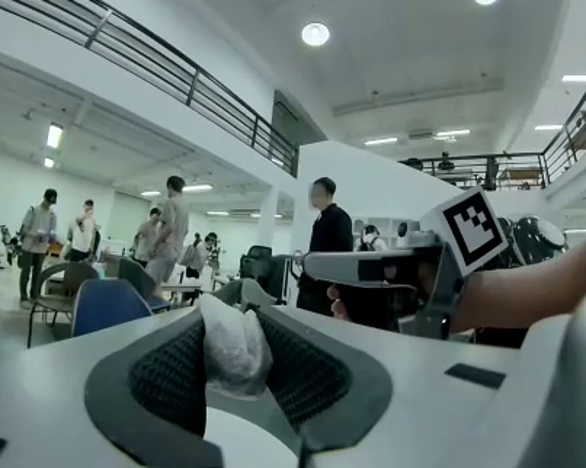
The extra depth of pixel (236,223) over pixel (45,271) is 747 cm.
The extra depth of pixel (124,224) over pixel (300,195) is 88 cm.
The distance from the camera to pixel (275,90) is 598 cm.
